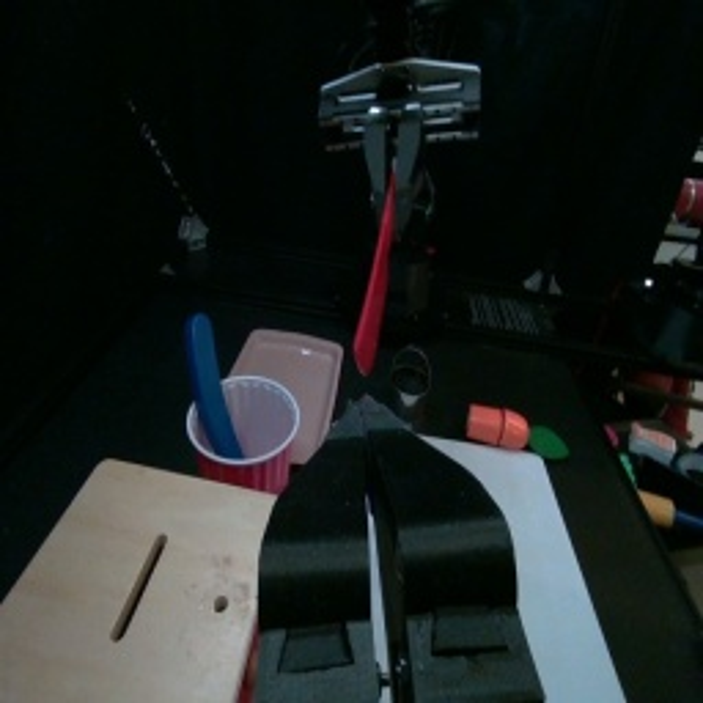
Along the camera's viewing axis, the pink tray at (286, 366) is sixty-five centimetres out.
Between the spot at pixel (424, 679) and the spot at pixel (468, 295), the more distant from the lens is the spot at pixel (468, 295).
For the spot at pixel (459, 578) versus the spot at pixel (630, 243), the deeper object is the spot at pixel (630, 243).
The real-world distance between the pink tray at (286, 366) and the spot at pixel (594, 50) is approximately sixty-eight centimetres.
